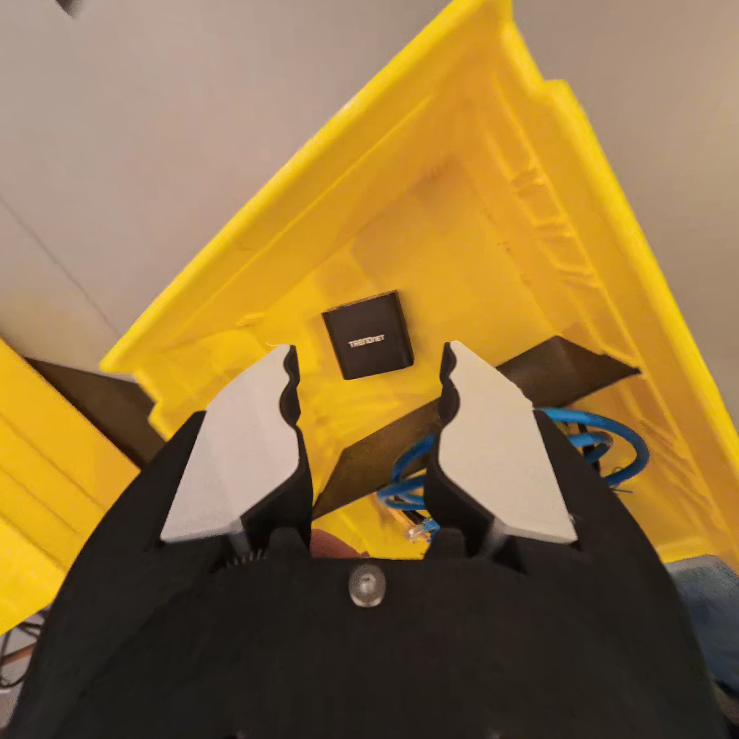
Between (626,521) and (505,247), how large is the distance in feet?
0.56

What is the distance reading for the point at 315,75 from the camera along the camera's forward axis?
184 mm

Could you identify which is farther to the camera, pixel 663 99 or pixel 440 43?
pixel 663 99

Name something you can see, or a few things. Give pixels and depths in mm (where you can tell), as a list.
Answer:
- black sheet [557,371]: 169 mm
- small black switch [368,336]: 207 mm
- clear plug [416,534]
- yellow bin [460,224]: 192 mm
- black divider [380,452]: 217 mm

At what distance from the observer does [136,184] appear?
0.739 feet

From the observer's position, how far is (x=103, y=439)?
1.054ft

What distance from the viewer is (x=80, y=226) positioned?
0.24 meters

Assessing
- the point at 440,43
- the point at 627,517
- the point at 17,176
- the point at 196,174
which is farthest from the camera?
the point at 17,176

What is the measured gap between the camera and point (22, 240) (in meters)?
0.26

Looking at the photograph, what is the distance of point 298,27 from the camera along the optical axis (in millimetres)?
178

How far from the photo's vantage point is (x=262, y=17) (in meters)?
0.18

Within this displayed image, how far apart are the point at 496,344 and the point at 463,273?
5.3 cm

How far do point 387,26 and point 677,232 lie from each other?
0.20 m

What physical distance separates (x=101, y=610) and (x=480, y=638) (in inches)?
2.31

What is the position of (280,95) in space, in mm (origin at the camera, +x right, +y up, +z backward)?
(-55, 169, -191)

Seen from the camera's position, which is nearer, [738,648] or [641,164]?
[641,164]

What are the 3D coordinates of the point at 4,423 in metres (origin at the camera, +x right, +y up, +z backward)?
(-0.314, -0.047, -0.267)

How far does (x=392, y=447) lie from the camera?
212mm
